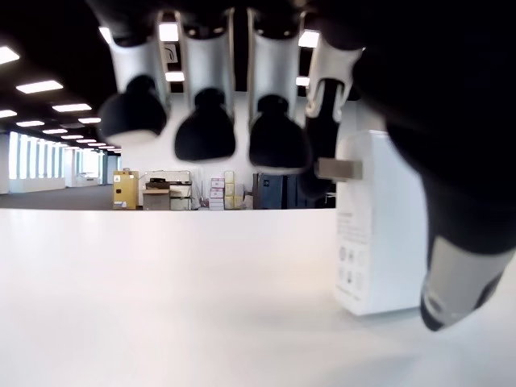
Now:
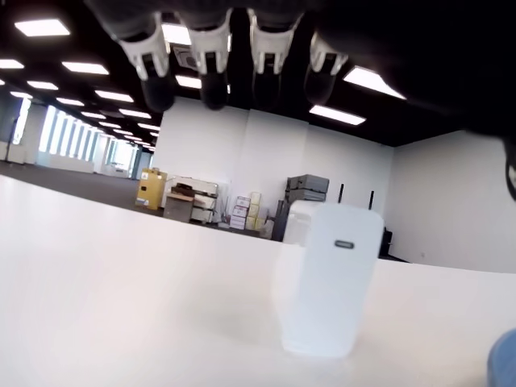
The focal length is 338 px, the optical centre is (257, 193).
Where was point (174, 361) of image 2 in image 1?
[353, 316]
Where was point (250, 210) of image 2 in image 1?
[226, 190]
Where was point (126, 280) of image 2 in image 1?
[229, 271]
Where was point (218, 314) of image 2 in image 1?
[332, 275]
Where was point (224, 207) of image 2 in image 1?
[200, 192]
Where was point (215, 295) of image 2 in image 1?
[310, 262]
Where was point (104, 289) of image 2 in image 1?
[225, 285]
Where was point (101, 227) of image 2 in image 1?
[145, 232]
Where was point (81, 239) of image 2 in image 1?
[143, 247]
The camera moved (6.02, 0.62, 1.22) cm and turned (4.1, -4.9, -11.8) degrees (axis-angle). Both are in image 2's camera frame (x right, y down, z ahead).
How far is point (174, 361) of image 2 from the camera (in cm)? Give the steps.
Same point in image 1: (353, 316)
Lens distortion: too large to triangulate
Depth ~ 9.4 cm
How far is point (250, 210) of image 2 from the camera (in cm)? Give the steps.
Same point in image 1: (226, 190)
Lens distortion: small
Corrected for the turn = (226, 190) rotated by (-4.1, 4.9, 11.8) degrees = (254, 211)
Disparity in x = 254 - 250 = 4 px, too small to triangulate
Depth ~ 618.1 cm
